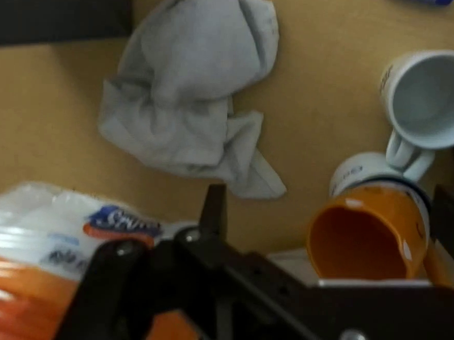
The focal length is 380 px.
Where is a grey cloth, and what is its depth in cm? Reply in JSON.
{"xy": [199, 52], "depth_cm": 33.4}
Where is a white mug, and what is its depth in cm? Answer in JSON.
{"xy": [436, 94], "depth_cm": 37.4}
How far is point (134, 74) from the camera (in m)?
0.391
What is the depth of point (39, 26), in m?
0.269
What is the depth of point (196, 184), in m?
0.448
